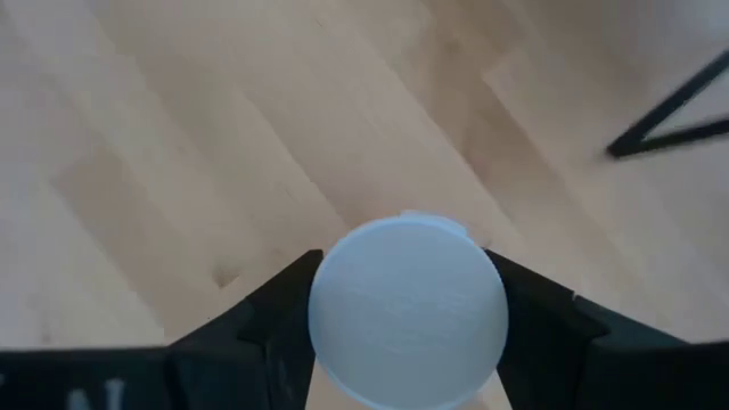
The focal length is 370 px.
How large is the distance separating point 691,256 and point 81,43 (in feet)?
1.48

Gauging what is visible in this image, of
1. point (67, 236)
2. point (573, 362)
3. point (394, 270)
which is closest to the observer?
point (573, 362)

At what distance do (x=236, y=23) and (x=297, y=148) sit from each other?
9.8cm

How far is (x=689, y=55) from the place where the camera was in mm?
262

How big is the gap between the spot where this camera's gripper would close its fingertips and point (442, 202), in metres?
0.15

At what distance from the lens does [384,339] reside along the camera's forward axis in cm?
8.2

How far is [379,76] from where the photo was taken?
0.26m

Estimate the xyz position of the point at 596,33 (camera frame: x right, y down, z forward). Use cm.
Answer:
(16.6, -12.0, 26.1)

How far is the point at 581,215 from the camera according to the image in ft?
0.84

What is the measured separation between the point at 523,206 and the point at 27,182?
1.117ft

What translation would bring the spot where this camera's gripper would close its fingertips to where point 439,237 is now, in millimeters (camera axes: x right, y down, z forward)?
(6, -11, -27)

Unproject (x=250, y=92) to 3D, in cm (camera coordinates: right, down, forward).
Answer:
(-7.8, -7.6, 25.6)

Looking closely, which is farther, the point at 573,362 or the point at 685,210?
the point at 685,210

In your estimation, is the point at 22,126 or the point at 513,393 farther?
the point at 22,126

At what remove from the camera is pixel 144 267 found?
0.25 m

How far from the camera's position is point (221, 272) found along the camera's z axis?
251mm

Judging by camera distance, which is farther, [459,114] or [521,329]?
[459,114]

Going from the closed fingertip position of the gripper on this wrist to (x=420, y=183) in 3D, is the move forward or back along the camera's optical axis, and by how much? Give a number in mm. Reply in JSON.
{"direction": "forward", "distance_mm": 147}

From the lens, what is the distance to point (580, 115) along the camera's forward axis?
0.26 meters

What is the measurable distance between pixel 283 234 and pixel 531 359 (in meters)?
0.20

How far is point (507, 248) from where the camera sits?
255mm

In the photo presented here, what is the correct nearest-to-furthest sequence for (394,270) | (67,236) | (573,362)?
(573,362) → (394,270) → (67,236)

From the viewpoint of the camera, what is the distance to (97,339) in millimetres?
249

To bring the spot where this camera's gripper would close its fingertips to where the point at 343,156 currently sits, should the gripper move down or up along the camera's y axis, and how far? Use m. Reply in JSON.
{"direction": "up", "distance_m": 0.050}

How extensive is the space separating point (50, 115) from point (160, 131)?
0.250 ft

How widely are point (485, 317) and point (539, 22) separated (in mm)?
256

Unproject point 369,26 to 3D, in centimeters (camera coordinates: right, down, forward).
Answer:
(0.5, -12.3, 25.9)
